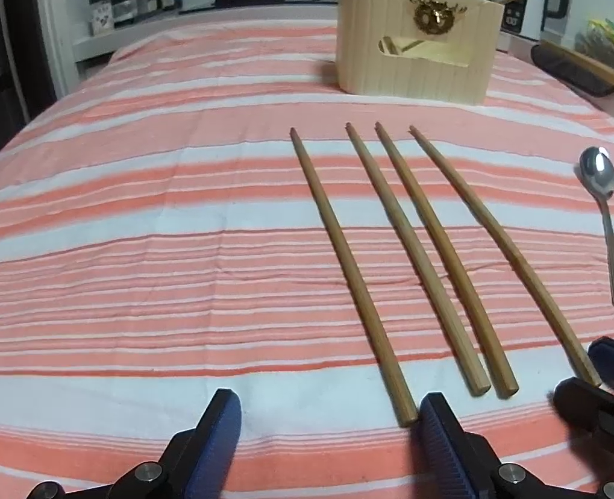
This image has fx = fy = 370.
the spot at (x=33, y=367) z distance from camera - 12 cm
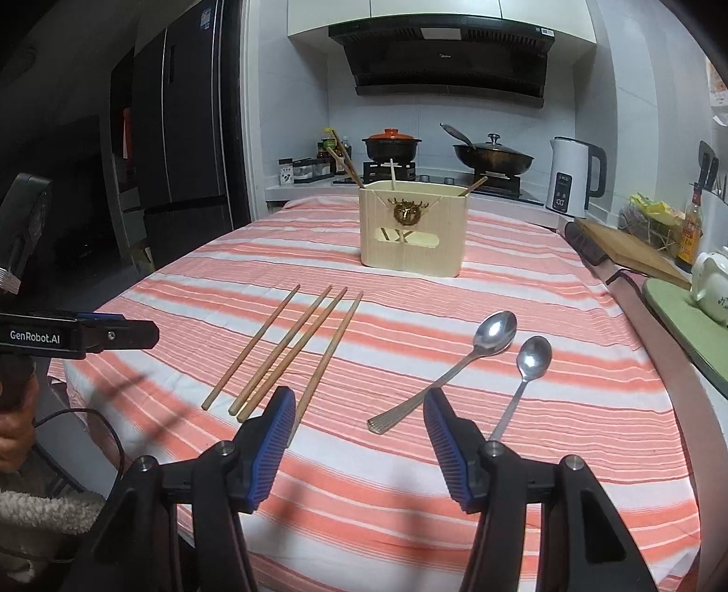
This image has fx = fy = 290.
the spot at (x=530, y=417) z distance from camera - 19 cm
